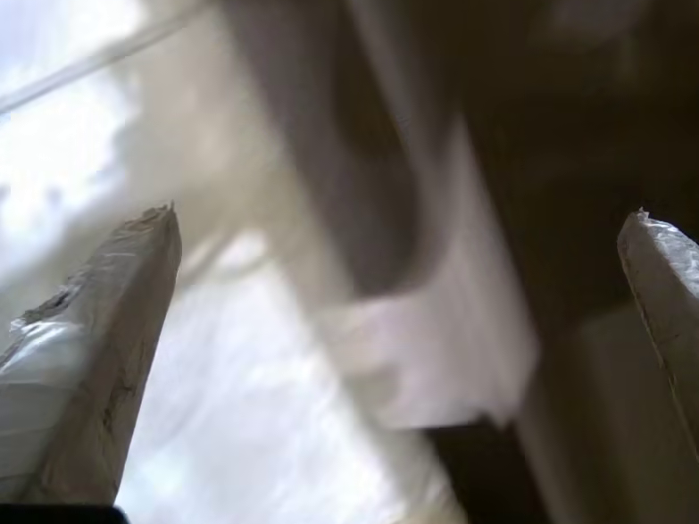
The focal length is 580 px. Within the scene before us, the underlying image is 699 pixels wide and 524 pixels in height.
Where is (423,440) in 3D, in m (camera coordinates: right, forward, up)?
(0.079, 0.622, -0.193)

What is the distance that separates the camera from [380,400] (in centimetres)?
59.4

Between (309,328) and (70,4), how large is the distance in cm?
32.9

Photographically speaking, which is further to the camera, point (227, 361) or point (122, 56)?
point (227, 361)

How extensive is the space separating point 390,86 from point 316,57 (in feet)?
0.220

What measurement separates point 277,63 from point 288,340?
0.250 m

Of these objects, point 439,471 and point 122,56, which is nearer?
point 122,56

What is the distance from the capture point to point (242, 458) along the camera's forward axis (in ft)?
1.917

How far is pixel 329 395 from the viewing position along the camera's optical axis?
580 millimetres

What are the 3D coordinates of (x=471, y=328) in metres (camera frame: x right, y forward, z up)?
(0.123, 0.586, -0.067)

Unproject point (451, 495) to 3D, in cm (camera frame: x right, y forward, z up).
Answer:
(11.5, 65.2, -26.6)

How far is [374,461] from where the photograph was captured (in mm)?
619

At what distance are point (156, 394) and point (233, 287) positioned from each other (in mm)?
128

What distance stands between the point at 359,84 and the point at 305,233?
0.137 m

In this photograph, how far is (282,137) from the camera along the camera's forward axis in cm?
48.8

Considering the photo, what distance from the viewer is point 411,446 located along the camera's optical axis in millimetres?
622

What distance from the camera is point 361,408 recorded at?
59.3 centimetres

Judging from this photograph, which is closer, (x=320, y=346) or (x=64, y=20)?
(x=64, y=20)

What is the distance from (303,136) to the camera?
0.490 meters

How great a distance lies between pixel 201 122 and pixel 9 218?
0.569 ft

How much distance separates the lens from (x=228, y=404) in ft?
1.841
